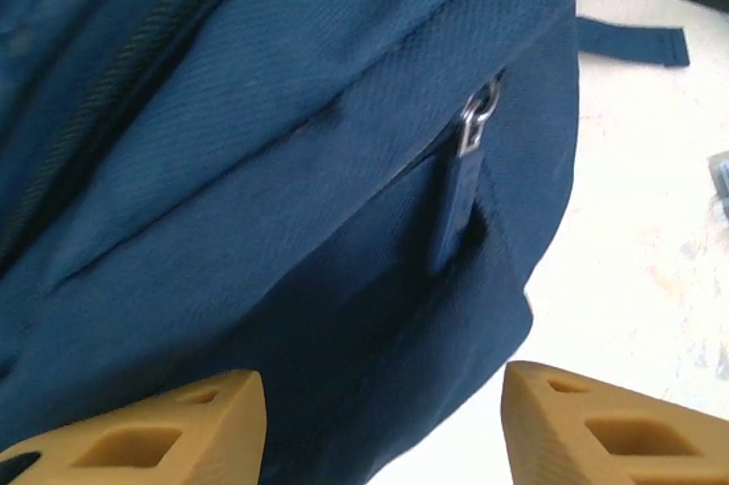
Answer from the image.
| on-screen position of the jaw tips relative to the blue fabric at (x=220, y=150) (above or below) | Below. |
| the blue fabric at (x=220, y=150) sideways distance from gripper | Left: 0.02 meters. |
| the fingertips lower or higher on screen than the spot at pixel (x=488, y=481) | Higher. |
